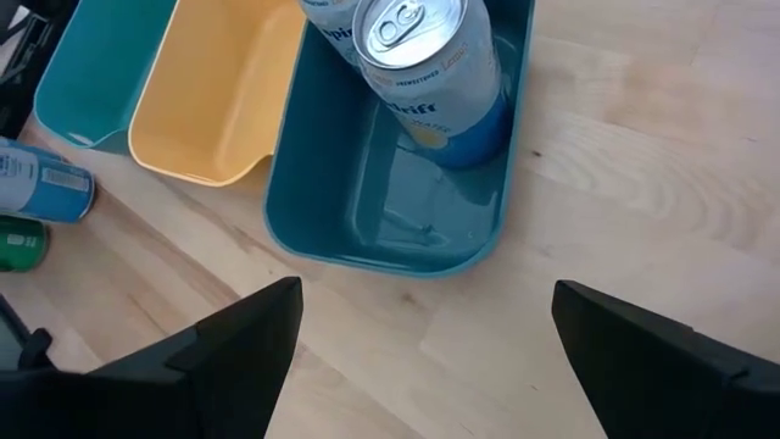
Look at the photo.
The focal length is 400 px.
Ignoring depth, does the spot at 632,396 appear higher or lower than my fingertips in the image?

Lower

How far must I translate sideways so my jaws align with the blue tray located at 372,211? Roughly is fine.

Left by 1 inch

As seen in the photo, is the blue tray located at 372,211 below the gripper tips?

No

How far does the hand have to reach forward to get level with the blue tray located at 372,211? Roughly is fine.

7 inches

